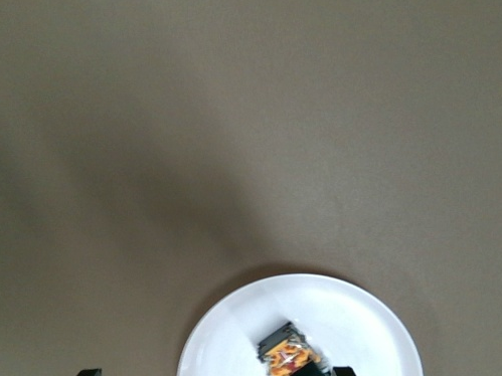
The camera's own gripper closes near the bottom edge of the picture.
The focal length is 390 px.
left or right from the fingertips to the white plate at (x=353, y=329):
Right
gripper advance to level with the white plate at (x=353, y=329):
13 centimeters
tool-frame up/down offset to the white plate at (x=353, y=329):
3 centimeters down
